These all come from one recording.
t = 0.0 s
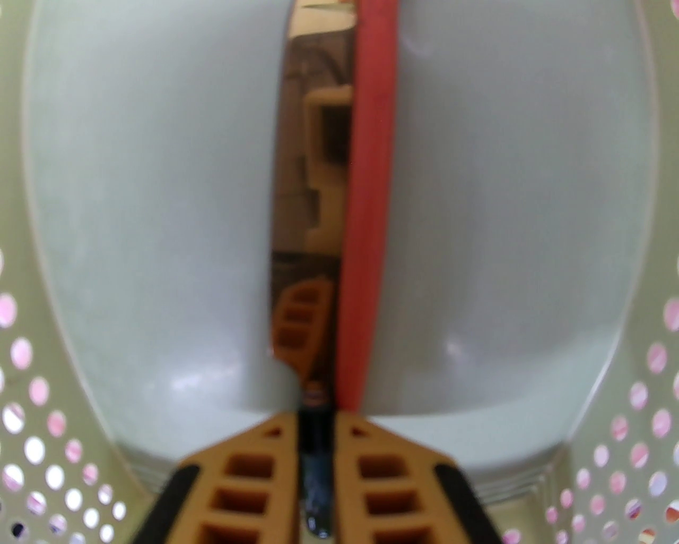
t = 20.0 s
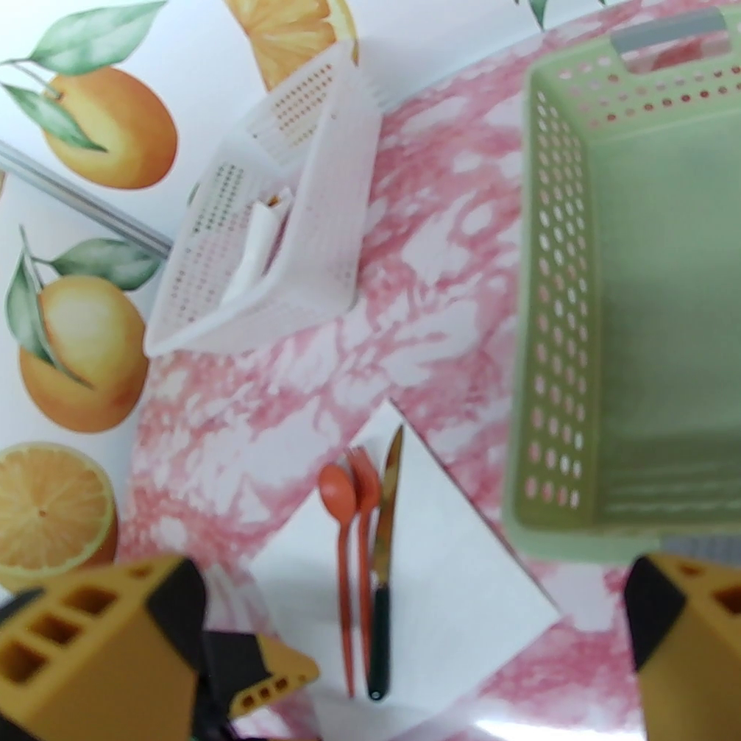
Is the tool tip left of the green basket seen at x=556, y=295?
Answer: Yep
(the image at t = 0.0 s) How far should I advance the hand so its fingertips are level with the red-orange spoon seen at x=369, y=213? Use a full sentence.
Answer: Looking down the gripper's axis, the fingertips are behind the red-orange spoon seen at x=369, y=213 by 0.7 cm.
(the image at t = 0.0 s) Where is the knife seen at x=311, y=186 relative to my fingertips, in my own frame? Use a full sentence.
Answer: The end effector reaches the knife seen at x=311, y=186 with its fingertips after moving 0.4 cm left, 6.5 cm up and 1.1 cm forward.
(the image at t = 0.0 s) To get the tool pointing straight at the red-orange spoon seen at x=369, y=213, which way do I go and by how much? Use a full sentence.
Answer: For a straight-on approach to the red-orange spoon seen at x=369, y=213, shift the end effector 0.7 cm right and 6.1 cm up.
